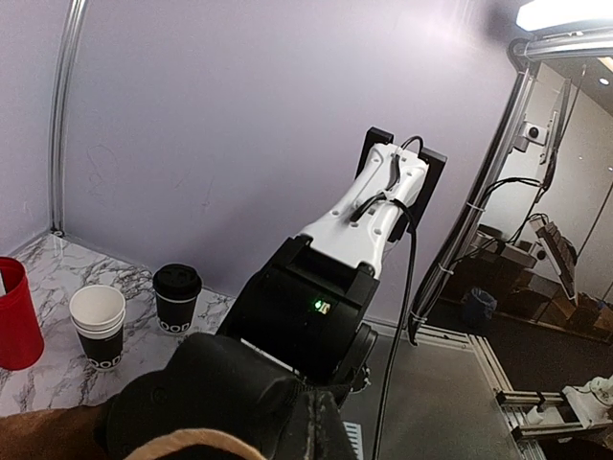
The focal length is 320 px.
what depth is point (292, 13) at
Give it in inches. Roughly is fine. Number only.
21
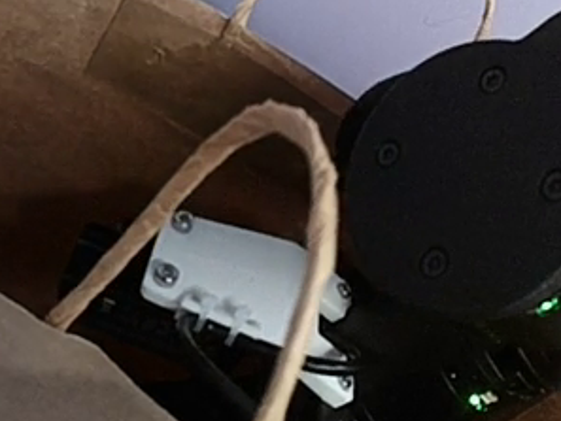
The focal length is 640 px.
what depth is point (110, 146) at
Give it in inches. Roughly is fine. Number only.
10
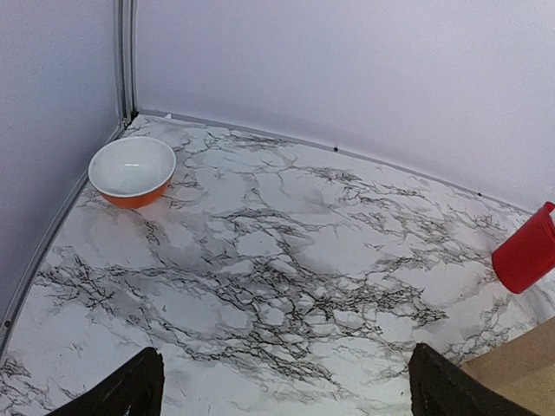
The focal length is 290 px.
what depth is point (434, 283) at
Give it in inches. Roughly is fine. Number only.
16
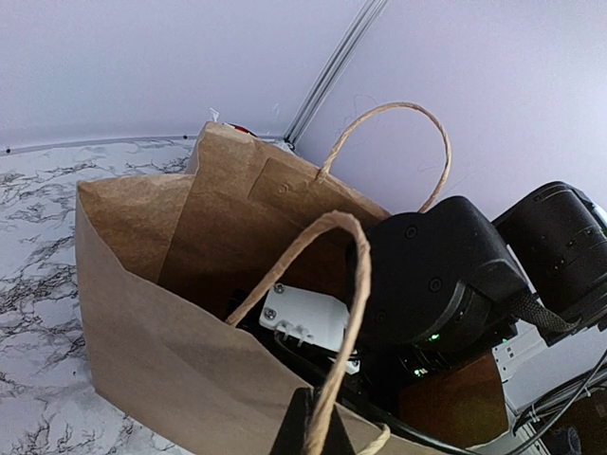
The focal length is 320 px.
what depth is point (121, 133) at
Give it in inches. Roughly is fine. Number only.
23
